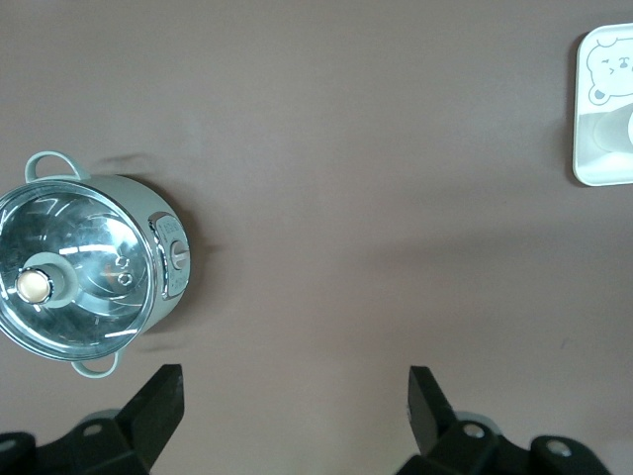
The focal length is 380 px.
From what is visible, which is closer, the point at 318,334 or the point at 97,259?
the point at 97,259

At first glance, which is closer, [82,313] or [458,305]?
[82,313]

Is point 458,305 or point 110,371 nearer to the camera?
point 110,371

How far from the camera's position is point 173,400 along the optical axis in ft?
0.471

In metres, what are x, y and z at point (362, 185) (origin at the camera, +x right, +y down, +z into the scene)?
(0.066, -0.086, 0.591)

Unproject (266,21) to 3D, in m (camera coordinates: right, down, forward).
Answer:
(-0.077, -0.320, 0.553)

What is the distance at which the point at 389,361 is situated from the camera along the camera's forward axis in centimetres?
64.1

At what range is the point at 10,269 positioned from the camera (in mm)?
494

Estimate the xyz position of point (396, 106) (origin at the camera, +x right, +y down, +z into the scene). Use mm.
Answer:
(113, -201, 568)

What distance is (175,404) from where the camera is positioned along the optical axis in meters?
0.145

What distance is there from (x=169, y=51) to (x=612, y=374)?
2.859ft

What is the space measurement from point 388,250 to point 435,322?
0.470 ft

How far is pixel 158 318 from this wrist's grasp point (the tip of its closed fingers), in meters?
0.441

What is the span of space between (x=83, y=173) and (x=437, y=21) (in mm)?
535

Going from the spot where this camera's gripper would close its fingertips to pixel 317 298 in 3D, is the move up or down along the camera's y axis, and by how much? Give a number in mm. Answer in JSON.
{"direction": "down", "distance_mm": 30}

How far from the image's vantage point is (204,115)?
0.580 meters

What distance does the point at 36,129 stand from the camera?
59.3 centimetres

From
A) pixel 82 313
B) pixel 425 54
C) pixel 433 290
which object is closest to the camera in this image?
pixel 82 313

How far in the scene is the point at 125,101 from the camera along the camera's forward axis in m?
0.580

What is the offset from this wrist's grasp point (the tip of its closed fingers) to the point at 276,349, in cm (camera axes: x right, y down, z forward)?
(-6.2, 11.9, 48.0)

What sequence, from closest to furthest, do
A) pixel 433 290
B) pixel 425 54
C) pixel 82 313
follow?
1. pixel 82 313
2. pixel 425 54
3. pixel 433 290

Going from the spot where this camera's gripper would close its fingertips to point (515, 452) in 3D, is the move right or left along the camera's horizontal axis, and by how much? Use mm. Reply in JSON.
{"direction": "right", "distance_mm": 63}

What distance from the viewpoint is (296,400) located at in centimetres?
66.0

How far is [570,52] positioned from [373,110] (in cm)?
29.1

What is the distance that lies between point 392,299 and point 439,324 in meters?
0.089

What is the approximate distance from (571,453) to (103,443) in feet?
0.385

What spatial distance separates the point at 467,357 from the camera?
24.98 inches
